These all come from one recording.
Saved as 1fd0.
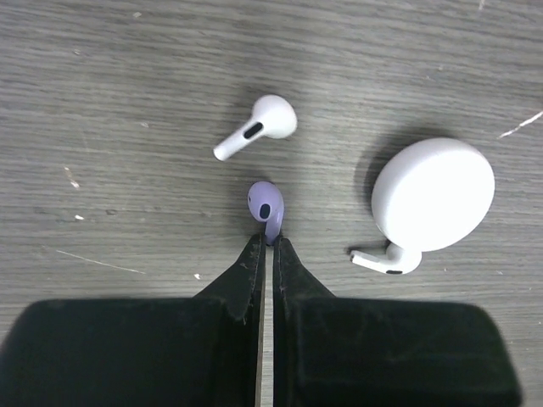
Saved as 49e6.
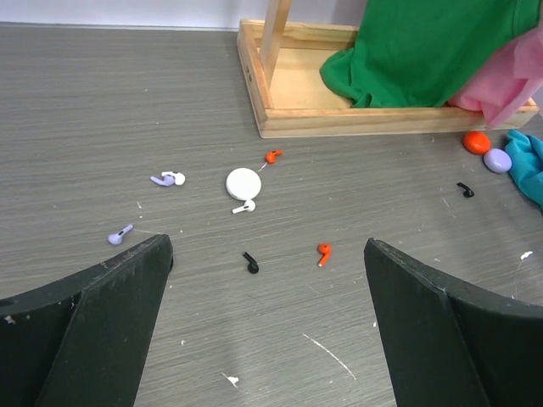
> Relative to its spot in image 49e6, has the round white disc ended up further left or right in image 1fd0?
Right
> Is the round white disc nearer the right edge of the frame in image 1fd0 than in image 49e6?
Yes
